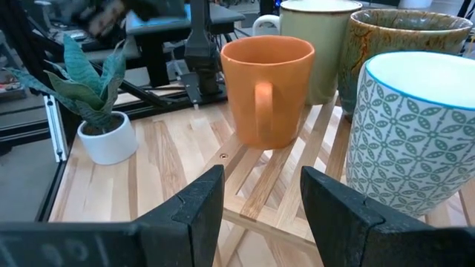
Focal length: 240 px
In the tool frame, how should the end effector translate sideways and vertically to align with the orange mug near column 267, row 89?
right by 1.0 centimeters, then up by 2.2 centimeters

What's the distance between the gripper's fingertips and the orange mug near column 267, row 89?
10.3 centimeters

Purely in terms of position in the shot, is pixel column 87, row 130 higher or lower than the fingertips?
higher

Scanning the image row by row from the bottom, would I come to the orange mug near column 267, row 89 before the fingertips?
no

